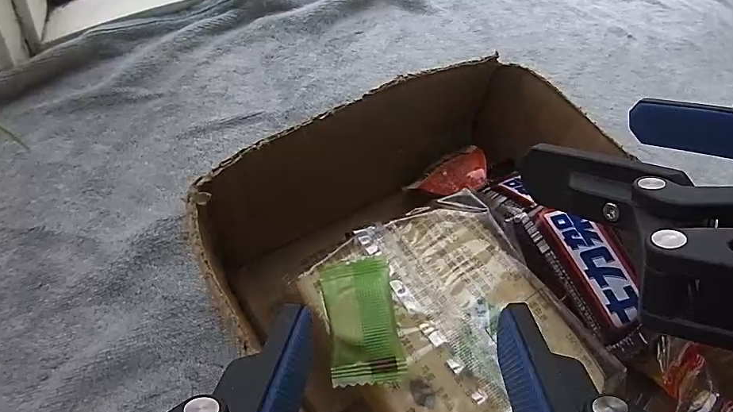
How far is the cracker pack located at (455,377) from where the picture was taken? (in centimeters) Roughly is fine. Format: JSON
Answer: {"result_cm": 15}
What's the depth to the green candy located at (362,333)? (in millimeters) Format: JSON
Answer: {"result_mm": 157}
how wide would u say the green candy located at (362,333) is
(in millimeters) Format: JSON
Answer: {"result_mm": 23}
